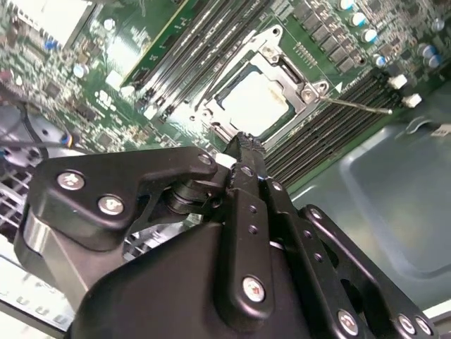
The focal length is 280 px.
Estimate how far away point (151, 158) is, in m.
0.094
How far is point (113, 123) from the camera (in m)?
0.249
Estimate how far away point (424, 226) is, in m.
0.156
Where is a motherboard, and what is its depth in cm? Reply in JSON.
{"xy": [307, 75], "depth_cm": 21.7}
